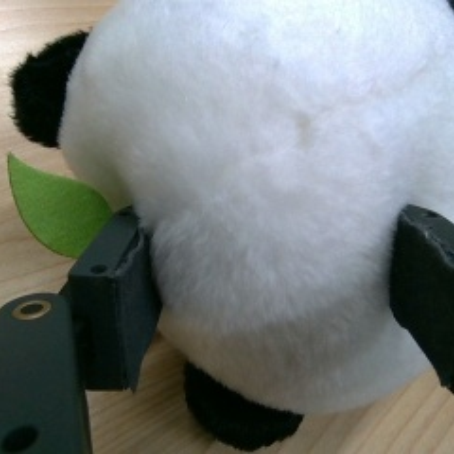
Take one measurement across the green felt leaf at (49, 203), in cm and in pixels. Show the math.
Physical size ≈ 1.9 cm
Edges: (34, 236), (63, 177)
Size in the image = √((63 - 34)² + (236 - 177)²) = 66 px
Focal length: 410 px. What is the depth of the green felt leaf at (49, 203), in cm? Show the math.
Depth = focal length · physical size / size in the image = 410 · 1.9 / 66 = 11.8 cm
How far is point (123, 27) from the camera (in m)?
0.10
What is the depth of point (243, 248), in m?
0.10
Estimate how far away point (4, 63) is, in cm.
19.1
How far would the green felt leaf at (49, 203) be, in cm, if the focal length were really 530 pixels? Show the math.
Depth = focal length · physical size / size in the image = 530 · 1.9 / 66 = 15.3 cm
